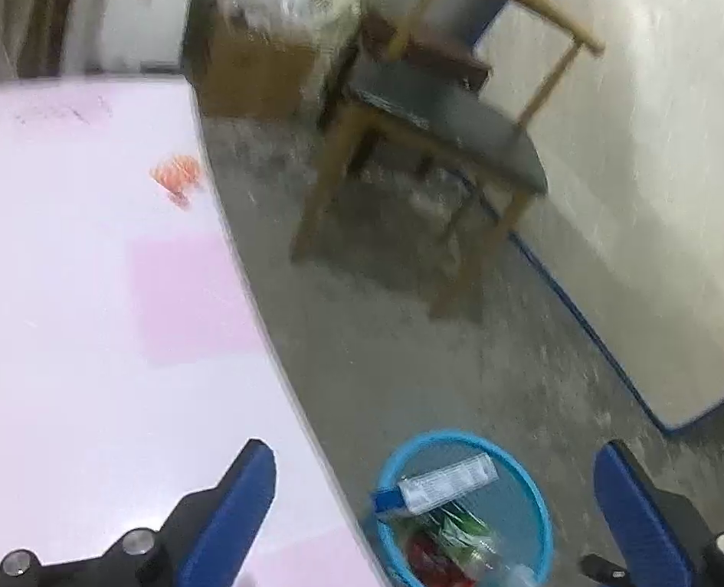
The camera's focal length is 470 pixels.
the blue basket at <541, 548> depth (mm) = 520
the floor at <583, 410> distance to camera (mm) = 1061
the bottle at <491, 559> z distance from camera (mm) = 473
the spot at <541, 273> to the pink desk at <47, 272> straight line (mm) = 1410
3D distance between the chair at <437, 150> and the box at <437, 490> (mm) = 564
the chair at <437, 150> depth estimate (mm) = 793
